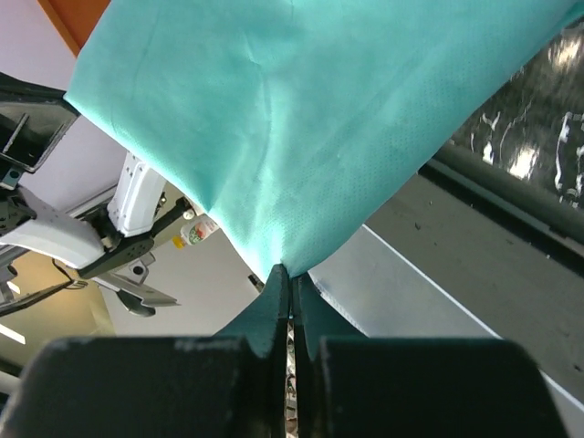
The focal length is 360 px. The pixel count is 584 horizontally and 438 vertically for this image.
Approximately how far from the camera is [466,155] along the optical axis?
9.26 inches

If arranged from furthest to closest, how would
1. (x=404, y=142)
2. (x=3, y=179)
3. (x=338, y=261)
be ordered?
(x=338, y=261), (x=3, y=179), (x=404, y=142)

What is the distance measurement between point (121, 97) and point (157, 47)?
35 millimetres

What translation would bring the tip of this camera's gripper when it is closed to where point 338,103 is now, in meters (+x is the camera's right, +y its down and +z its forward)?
(0.020, -0.072, 0.007)

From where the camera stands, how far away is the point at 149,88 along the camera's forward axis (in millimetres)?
205

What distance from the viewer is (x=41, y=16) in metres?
0.574

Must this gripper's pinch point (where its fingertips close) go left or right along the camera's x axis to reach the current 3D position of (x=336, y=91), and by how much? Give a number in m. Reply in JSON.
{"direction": "right", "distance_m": 0.020}

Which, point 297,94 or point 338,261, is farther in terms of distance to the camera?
point 338,261

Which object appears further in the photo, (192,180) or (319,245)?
(192,180)

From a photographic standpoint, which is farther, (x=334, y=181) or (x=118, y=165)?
(x=118, y=165)

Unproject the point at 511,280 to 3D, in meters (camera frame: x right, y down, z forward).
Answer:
(0.158, 0.042, 0.260)

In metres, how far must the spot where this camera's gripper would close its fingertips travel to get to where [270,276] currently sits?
0.025

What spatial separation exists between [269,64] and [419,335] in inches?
15.73

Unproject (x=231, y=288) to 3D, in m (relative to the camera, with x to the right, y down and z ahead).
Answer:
(-0.439, 0.450, 2.442)

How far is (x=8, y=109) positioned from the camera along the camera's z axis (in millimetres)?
234

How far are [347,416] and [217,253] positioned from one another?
2472 millimetres

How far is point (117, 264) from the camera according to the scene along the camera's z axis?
0.604 m

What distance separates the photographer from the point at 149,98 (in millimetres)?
206

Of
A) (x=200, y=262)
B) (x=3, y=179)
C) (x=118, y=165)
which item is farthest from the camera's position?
(x=200, y=262)

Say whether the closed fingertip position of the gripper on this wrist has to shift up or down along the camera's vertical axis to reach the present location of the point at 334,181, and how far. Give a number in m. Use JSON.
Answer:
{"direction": "up", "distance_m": 0.036}

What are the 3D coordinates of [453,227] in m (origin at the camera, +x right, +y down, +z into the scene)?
(0.126, 0.004, 0.283)

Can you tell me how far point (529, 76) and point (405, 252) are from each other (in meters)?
0.220

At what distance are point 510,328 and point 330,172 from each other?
241mm

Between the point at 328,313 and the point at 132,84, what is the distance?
0.611ft

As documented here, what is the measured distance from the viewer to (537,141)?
0.619ft

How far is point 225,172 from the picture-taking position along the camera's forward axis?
0.194 m

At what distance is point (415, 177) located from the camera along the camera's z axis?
291mm
